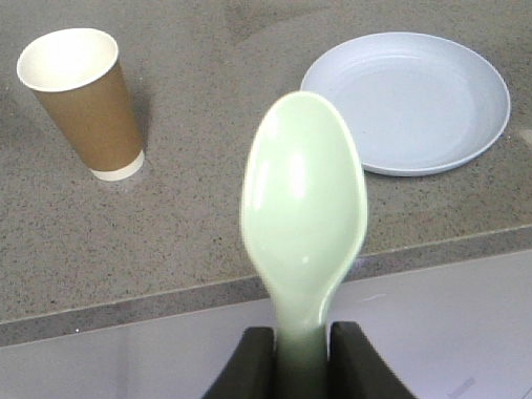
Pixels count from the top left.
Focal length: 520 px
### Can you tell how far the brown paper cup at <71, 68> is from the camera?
494 millimeters.

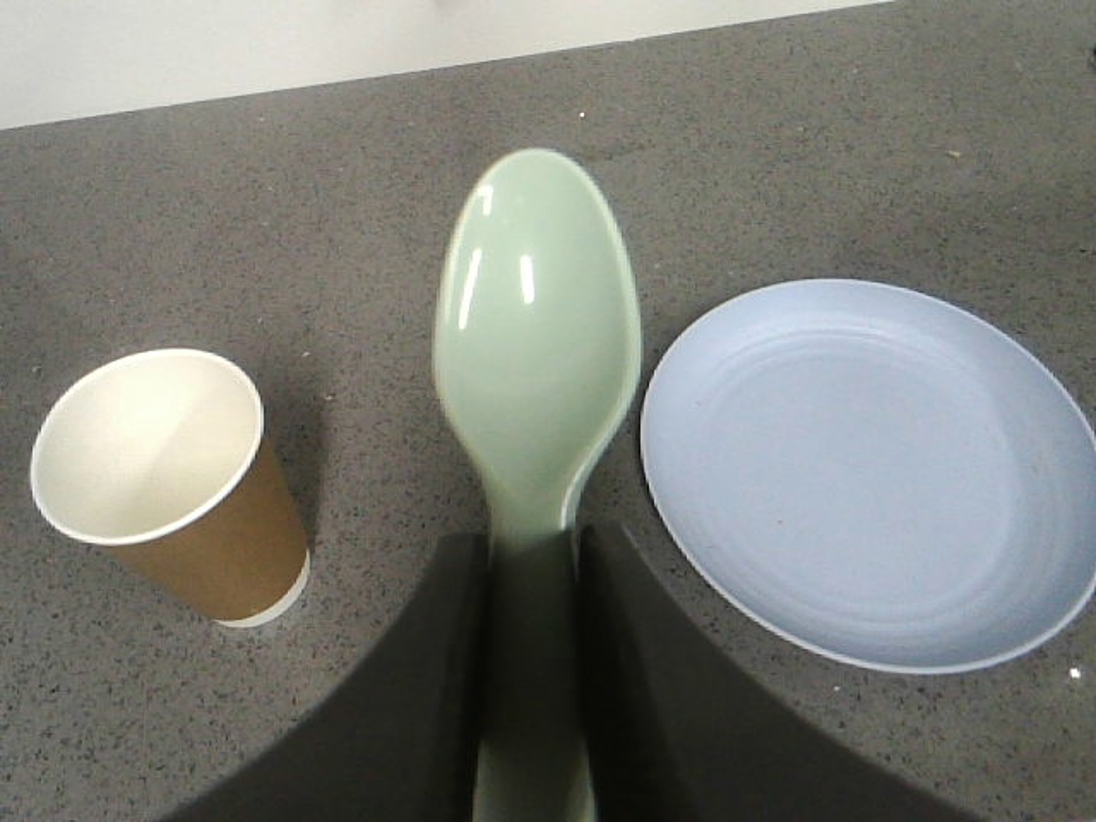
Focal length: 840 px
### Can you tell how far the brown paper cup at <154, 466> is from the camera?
372 millimeters.

